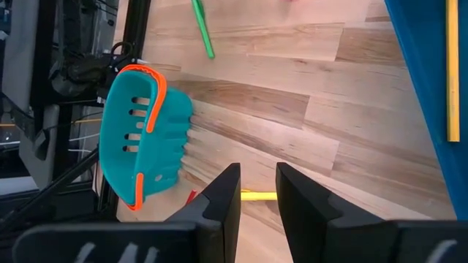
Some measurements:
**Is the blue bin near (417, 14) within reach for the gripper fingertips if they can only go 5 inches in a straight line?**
nope

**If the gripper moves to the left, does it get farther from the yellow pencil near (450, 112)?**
yep

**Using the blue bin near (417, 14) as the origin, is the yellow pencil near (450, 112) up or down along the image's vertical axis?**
down

